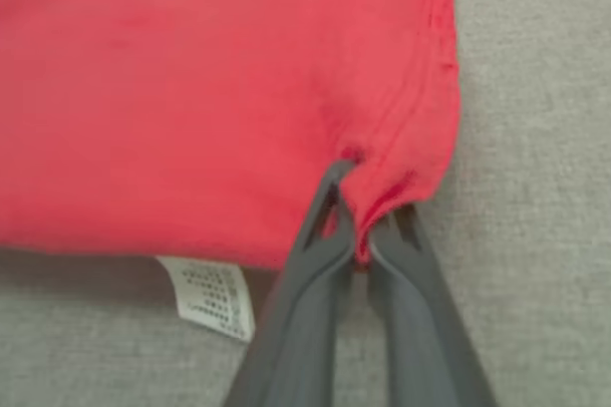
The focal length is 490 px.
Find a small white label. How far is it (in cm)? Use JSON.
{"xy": [213, 297], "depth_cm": 13.6}
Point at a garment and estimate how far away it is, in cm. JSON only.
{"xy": [114, 116], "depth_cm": 18.7}
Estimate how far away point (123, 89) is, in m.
0.199
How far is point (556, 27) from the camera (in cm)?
20.4
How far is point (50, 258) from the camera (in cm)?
16.3
